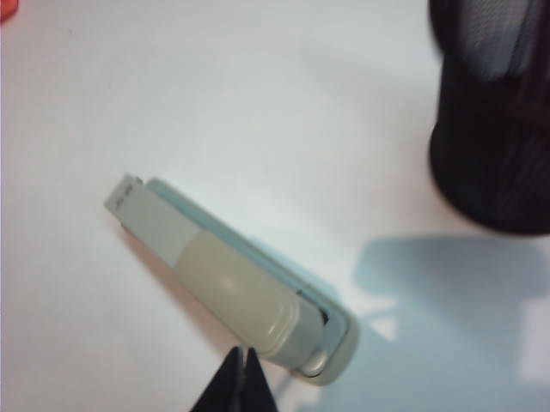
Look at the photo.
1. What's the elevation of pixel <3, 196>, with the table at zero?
0.0 cm
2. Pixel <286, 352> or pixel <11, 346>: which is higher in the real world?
Pixel <286, 352>
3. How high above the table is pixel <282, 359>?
5.1 cm
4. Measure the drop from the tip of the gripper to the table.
11.1 cm
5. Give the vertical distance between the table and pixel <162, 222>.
4.1 cm
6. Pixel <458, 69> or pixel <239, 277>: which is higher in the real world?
Pixel <458, 69>
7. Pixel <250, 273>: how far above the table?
5.5 cm
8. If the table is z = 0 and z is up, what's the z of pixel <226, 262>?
5.3 cm
